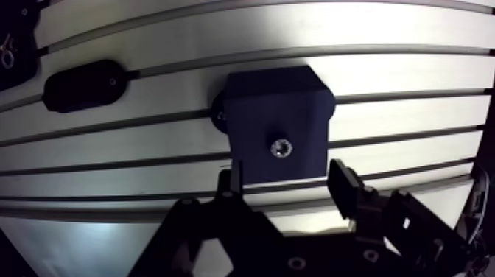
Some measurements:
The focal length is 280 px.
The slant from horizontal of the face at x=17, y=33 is 10 deg.
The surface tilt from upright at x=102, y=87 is 80 deg.
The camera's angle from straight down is 28 deg.
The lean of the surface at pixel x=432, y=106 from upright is 90 deg.
